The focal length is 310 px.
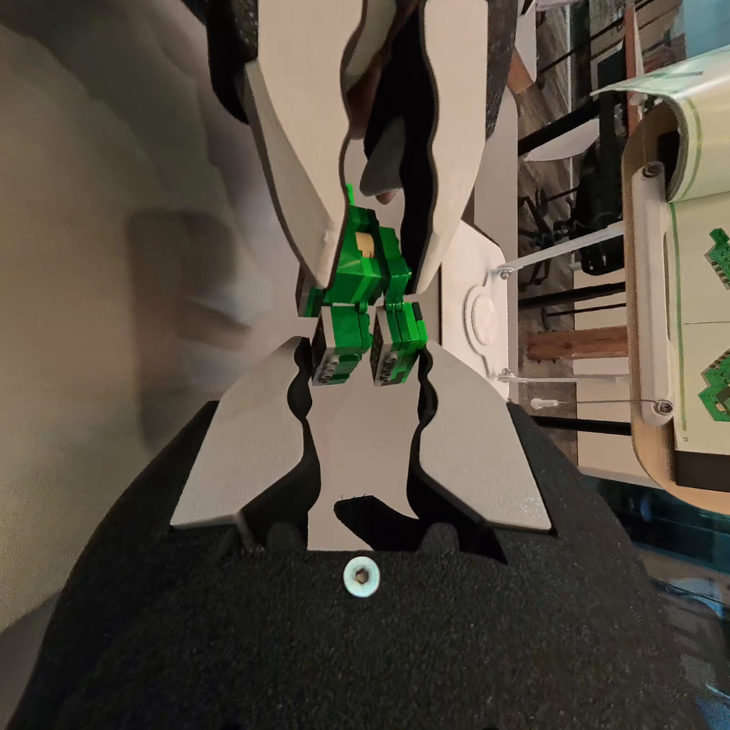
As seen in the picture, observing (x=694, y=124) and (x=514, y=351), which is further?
(x=514, y=351)

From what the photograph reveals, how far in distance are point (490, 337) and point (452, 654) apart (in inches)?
14.93

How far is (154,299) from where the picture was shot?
6.03 inches

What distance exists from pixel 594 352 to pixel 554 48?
11.230 ft

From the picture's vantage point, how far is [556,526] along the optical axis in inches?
2.39

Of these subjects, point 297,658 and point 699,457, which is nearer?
point 297,658

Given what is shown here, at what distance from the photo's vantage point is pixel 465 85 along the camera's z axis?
0.097 m

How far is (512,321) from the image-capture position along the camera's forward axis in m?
0.461

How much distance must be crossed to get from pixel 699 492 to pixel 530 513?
28.0 cm

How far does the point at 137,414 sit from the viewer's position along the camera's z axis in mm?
147

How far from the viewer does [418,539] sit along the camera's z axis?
11.2 cm

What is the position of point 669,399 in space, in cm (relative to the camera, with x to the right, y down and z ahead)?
(22.8, 2.6, 23.0)

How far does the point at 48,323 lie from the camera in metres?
0.127

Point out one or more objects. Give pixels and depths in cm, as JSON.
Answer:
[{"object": "open instruction booklet", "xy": [703, 276], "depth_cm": 23.2}]

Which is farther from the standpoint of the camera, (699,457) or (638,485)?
(638,485)

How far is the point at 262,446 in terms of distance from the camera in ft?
0.252

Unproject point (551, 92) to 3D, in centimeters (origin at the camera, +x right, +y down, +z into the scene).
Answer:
(183.5, -269.0, 302.0)

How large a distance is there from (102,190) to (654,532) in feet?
14.137
